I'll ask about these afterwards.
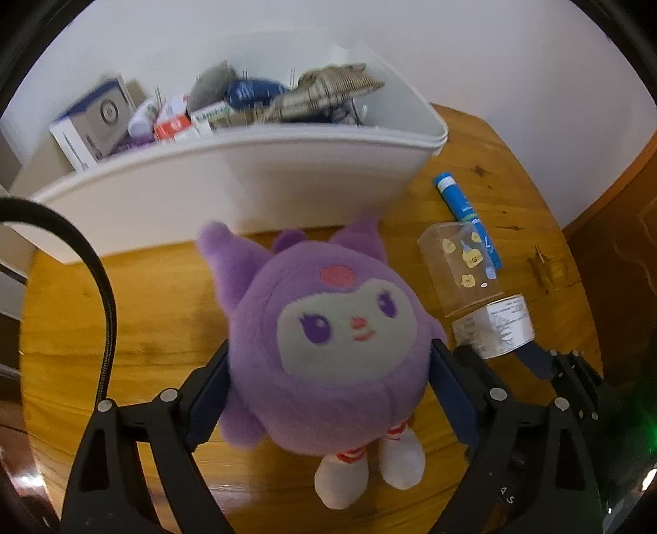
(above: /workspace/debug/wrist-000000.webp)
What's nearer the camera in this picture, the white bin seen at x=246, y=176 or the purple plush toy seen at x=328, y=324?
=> the purple plush toy
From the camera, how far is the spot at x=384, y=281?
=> 3.7 inches
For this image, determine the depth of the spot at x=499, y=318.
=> 4.7 inches
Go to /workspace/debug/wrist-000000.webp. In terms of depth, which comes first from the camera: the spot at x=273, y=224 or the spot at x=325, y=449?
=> the spot at x=325, y=449
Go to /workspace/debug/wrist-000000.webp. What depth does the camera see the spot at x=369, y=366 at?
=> 3.1 inches
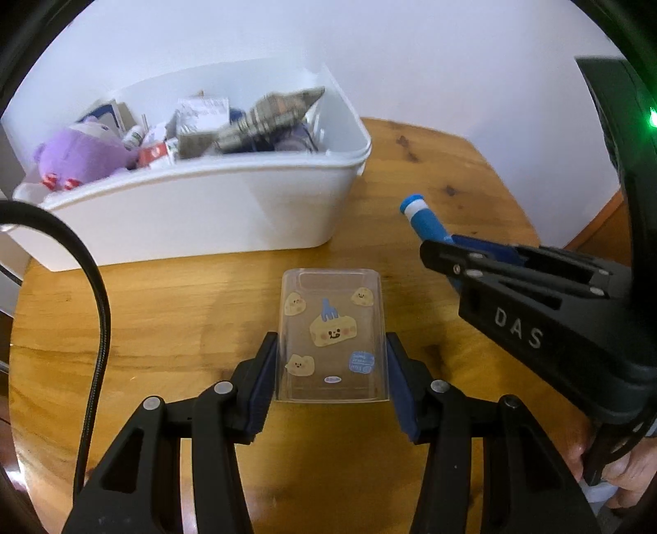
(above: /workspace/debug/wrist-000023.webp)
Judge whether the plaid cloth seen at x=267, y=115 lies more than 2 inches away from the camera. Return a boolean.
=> true
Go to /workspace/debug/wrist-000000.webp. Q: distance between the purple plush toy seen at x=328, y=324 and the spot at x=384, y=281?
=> 1.1 inches
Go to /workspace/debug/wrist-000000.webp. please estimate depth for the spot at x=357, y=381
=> 3.0 inches
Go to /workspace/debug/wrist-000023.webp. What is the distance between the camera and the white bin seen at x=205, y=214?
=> 5.3 inches
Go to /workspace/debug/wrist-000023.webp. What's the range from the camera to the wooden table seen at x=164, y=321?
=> 5.7 inches
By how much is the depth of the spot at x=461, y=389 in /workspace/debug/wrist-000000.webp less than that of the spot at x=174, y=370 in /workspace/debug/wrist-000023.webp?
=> 2.5 inches
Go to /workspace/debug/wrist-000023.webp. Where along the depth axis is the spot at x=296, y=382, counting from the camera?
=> 4.0 inches
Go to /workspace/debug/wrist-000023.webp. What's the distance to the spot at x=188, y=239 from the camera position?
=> 5.9 inches
